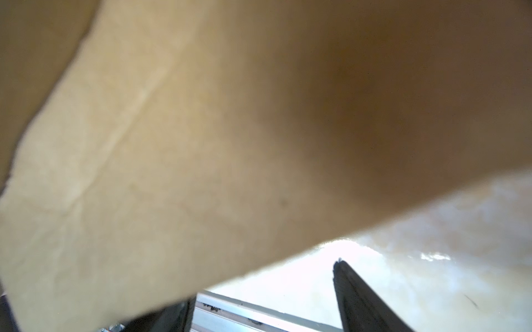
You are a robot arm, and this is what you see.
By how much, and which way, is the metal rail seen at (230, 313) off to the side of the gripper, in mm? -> left by 41mm
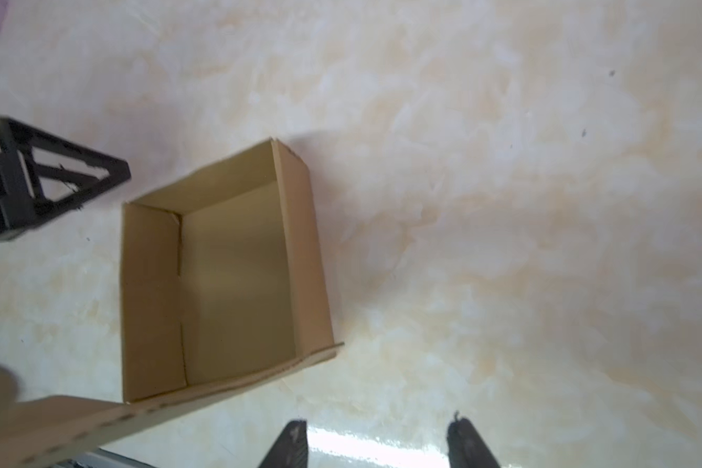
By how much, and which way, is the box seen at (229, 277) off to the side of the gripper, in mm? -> left by 131mm
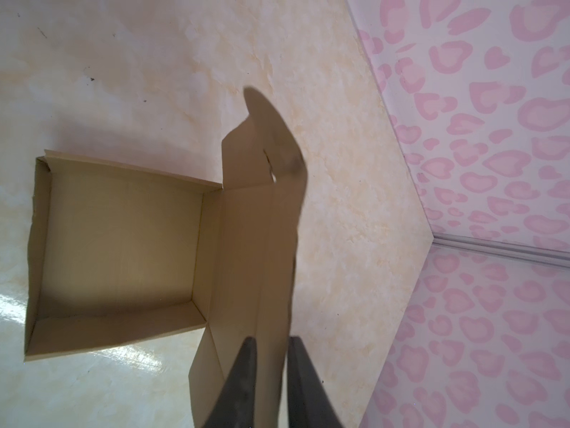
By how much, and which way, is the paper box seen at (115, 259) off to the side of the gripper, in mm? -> left by 165mm
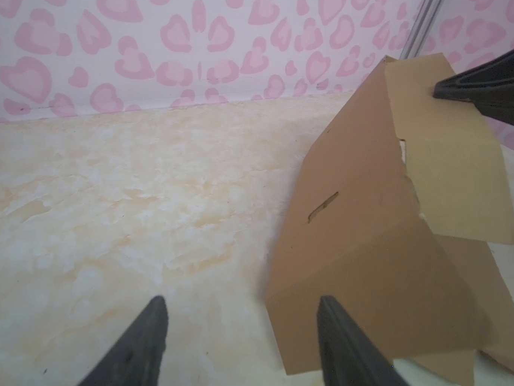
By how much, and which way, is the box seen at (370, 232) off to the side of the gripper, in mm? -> right by 70mm
